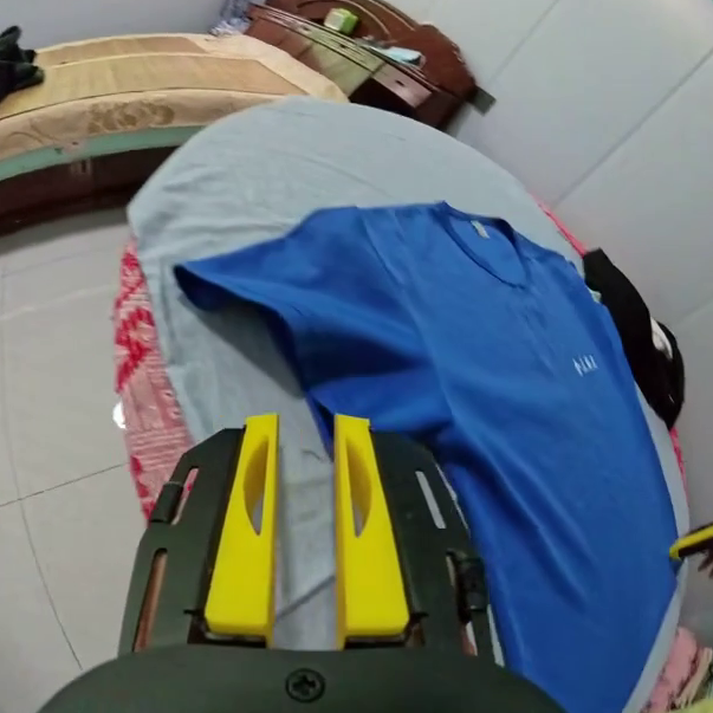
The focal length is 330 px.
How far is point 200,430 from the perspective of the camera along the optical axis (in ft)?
0.598

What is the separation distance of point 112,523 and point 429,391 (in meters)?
0.922

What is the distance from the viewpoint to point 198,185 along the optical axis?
31.3 cm

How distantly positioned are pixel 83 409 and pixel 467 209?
1117 millimetres

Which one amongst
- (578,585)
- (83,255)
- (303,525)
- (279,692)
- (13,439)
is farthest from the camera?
(83,255)

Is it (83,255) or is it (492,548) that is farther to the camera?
(83,255)

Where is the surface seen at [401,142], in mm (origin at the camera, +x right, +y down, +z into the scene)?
(105, -450, 636)

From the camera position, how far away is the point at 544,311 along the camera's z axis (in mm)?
511

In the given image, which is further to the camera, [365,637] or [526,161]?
[526,161]

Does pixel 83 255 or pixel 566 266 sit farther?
pixel 83 255

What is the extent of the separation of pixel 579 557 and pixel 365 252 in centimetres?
39.4

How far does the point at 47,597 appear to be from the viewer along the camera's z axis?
18.27 inches

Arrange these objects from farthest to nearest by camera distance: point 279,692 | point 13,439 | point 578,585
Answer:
1. point 13,439
2. point 578,585
3. point 279,692

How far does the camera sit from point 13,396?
2.204ft

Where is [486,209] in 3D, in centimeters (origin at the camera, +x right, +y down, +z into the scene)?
(27.0, -30.7, 64.4)

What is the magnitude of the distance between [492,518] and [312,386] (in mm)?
195

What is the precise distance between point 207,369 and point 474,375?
25.3cm

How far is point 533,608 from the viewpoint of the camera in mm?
227

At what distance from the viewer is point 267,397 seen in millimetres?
216

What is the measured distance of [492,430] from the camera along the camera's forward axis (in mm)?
305

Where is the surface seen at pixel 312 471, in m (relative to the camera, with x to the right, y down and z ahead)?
(-0.028, 0.074, 0.205)

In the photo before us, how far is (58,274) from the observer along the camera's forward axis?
36.53 inches

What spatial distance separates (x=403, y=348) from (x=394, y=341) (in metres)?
0.011
